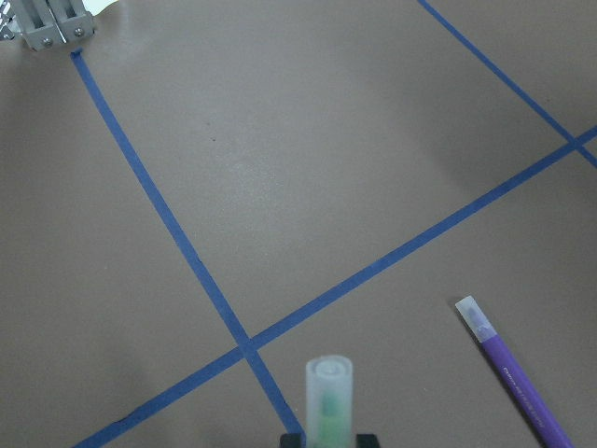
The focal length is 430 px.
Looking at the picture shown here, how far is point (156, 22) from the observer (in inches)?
18.83

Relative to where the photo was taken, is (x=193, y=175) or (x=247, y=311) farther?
(x=193, y=175)

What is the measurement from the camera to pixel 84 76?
0.43 meters

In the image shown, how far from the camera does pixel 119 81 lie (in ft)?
1.43

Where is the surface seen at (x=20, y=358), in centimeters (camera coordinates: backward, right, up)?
(-31.1, -20.1, -9.6)

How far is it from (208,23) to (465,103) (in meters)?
0.30

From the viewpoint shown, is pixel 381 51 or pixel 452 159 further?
pixel 381 51

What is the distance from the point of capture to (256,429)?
0.998ft

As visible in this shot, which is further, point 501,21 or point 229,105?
point 501,21

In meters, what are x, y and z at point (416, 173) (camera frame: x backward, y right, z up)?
(-0.417, 0.114, 0.051)

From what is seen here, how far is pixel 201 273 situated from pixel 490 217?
0.27 metres

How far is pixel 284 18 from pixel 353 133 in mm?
177

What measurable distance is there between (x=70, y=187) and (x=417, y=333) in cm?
31.9

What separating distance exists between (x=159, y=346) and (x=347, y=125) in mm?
269

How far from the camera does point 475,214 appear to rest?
0.40 metres

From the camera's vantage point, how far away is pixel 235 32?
0.48 m

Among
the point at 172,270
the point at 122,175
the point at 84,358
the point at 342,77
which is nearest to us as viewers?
the point at 84,358

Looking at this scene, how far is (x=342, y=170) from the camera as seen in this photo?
0.41 metres

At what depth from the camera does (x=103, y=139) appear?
0.40m

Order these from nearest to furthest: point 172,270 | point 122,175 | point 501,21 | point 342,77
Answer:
point 172,270
point 122,175
point 342,77
point 501,21

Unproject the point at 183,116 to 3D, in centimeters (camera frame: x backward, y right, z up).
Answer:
(-42.3, -11.3, 10.7)

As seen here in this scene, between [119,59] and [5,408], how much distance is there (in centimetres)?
33.6

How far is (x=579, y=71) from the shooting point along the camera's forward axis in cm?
50.5
